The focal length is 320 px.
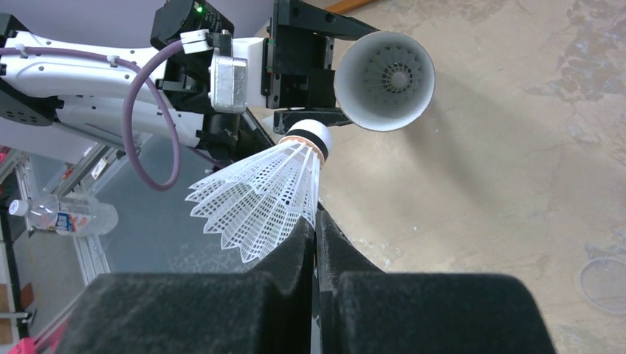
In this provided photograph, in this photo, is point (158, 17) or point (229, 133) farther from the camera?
point (229, 133)

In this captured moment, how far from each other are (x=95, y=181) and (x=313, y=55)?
828mm

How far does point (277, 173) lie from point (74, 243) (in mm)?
928

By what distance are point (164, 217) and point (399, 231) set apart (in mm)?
526

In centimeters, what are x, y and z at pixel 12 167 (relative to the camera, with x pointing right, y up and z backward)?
(-112.9, 5.4, -116.5)

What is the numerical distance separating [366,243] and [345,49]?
375 mm

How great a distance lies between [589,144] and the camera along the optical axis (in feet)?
1.431

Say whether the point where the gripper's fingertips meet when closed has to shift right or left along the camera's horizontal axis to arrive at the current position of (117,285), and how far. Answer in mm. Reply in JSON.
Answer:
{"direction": "left", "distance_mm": 20}

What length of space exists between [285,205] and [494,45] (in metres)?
0.530

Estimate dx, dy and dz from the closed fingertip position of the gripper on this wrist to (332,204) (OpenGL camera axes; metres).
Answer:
(0.026, -0.025, -0.425)

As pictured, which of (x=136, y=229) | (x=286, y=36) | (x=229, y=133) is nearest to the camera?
(x=286, y=36)

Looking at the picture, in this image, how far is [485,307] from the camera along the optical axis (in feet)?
0.105

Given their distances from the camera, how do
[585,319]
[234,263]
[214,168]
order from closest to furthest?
[585,319] → [234,263] → [214,168]

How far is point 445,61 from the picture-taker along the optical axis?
0.549 meters

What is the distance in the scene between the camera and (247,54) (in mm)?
273

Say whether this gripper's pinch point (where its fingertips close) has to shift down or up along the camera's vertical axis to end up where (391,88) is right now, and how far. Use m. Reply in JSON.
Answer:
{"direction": "up", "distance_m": 0.084}

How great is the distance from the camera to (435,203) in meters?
0.502

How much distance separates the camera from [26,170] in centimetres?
111.6

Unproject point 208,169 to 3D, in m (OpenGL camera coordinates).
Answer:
(-0.242, 0.027, -0.702)

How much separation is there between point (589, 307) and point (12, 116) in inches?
30.81

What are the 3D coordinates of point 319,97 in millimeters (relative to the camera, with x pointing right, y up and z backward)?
(0, 89, -339)

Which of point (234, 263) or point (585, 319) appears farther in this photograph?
point (234, 263)

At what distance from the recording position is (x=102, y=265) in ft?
2.527

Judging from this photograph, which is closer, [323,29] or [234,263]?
[323,29]

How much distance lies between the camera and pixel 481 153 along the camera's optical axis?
1.611ft

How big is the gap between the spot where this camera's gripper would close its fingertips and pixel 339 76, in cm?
11.2

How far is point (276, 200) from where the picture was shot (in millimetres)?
156
